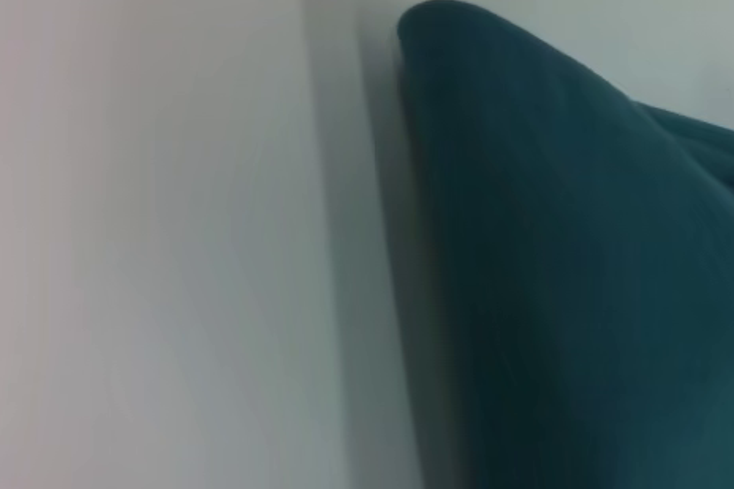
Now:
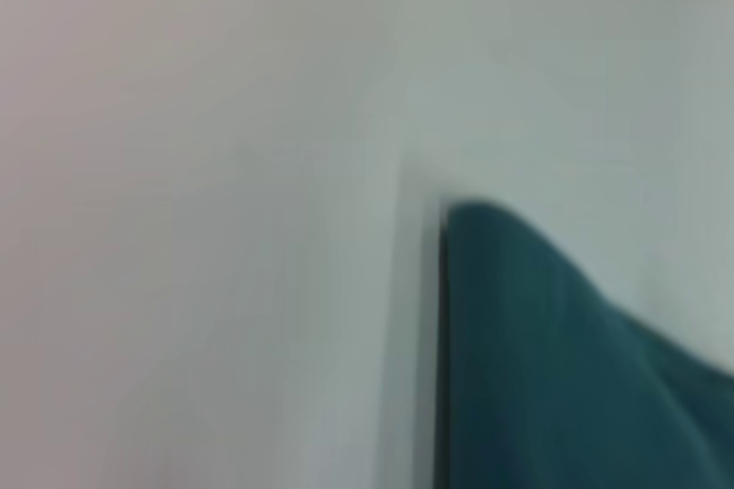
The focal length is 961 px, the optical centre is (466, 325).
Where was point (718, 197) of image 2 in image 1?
[694, 48]
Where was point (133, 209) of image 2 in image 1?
out of view
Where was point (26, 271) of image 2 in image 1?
out of view
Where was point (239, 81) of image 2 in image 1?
out of view
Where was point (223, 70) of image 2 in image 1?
out of view
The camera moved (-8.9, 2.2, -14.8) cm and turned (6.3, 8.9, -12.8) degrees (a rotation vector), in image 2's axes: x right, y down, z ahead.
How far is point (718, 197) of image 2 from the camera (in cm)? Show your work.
In image 1: (694, 48)
Lens distortion: small
With the camera's turn undone = (694, 48) rotated by (-6.3, -8.9, 12.8) degrees = (580, 203)
Parallax in x = 580 - 718 = -138 px
Pixels from centre = 580 - 466 = 114 px
Depth = (focal length * move right - pixels from centre * move ahead) / parallax = (961 * (-8.9) - 114 * (-14.8)) / (-138) = (-8552.9 - (-1687.2)) / (-138) = -6865.7 / (-138) = 49.8 cm
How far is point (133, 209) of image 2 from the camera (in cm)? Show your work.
In image 1: out of view, so can't triangulate
Depth by eye: about 19.6 cm
